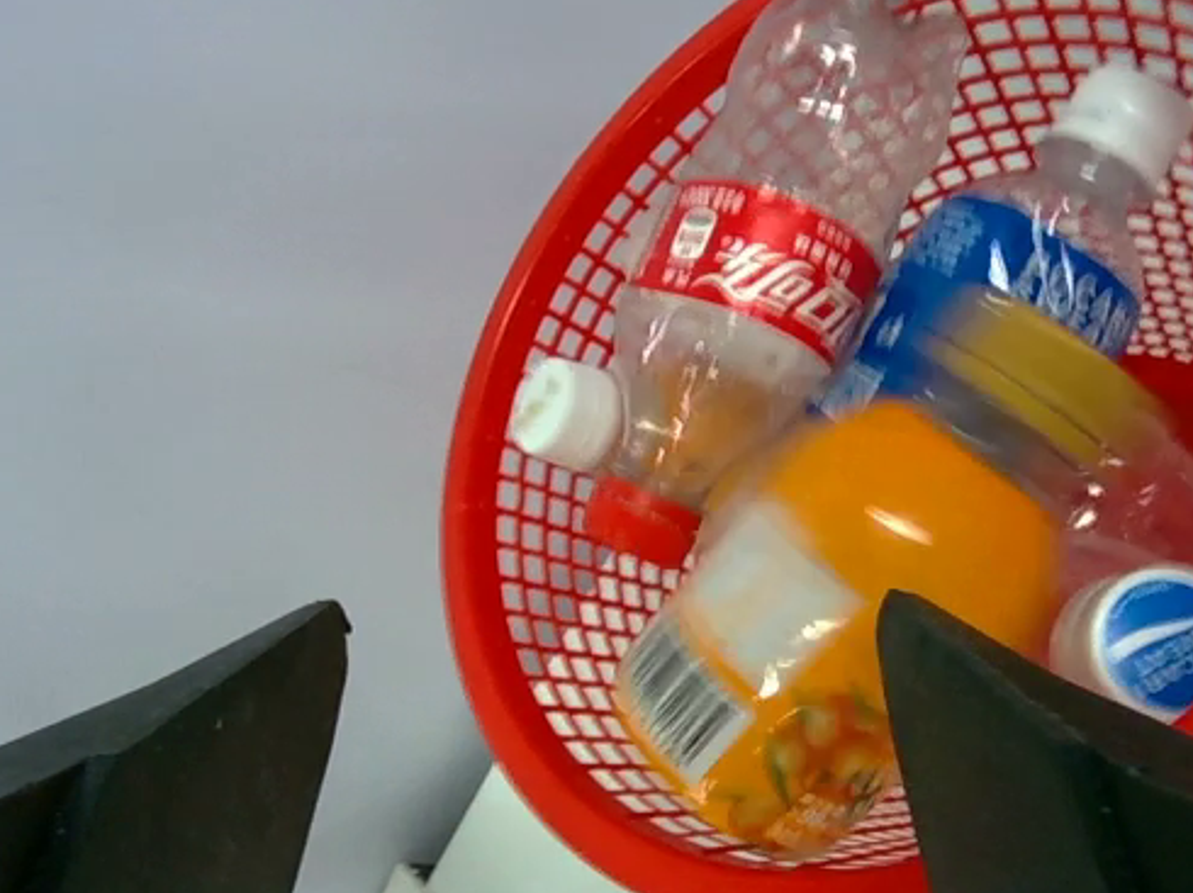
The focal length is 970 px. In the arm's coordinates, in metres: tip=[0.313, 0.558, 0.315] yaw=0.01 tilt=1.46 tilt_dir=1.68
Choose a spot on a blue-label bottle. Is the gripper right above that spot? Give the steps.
Blue-label bottle: at (999, 246)
Where the gripper would land: (778, 699)
Gap right in the picture ~ 0.054 m
Gap up in the picture ~ 0.099 m
Picture right, in the arm's axes = (cos(yaw), sin(yaw)) = (cos(0.01), sin(0.01)) = (1.000, 0.010)
Picture up, in the arm's axes = (-sin(yaw), cos(yaw)) = (-0.010, 1.000)
Move = gap right * picture right + gap up * picture up = 0.054 * (1.000, 0.010) + 0.099 * (-0.010, 1.000) = (0.053, 0.100) m
New position = tip + move = (0.313, 0.558) + (0.053, 0.100) = (0.366, 0.658) m
Length of the move = sqrt(0.053**2 + 0.100**2) = 0.113 m
Lined up (within 0.02 m)? 0.113 >= 0.02, so no
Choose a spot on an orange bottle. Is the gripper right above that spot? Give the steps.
Orange bottle: at (836, 599)
Where the gripper would land: (778, 699)
Gap right in the picture ~ 0.014 m
Gap up in the picture ~ 0.017 m
Picture right, in the arm's axes = (cos(yaw), sin(yaw)) = (cos(0.01), sin(0.01)) = (1.000, 0.010)
Picture up, in the arm's axes = (-sin(yaw), cos(yaw)) = (-0.010, 1.000)
Move = gap right * picture right + gap up * picture up = 0.014 * (1.000, 0.010) + 0.017 * (-0.010, 1.000) = (0.014, 0.017) m
New position = tip + move = (0.313, 0.558) + (0.014, 0.017) = (0.327, 0.575) m
Length of the move = sqrt(0.014**2 + 0.017**2) = 0.022 m
Lined up (within 0.02 m)? 0.022 >= 0.02, so no
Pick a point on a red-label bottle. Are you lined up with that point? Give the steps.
Red-label bottle: at (755, 273)
Where the gripper would land: (778, 699)
Gap right in the picture ~ 0.006 m, ignoring height (the point only appears left of the landing spot because of the viewpoint)
Gap up in the picture ~ 0.102 m
Picture right, in the arm's axes = (cos(yaw), sin(yaw)) = (cos(0.01), sin(0.01)) = (1.000, 0.010)
Picture up, in the arm's axes = (-sin(yaw), cos(yaw)) = (-0.010, 1.000)
Move = gap right * picture right + gap up * picture up = 0.006 * (1.000, 0.010) + 0.102 * (-0.010, 1.000) = (0.005, 0.102) m
New position = tip + move = (0.313, 0.558) + (0.005, 0.102) = (0.318, 0.660) m
Length of the move = sqrt(0.005**2 + 0.102**2) = 0.102 m
Lined up (within 0.02 m)? 0.102 >= 0.02, so no
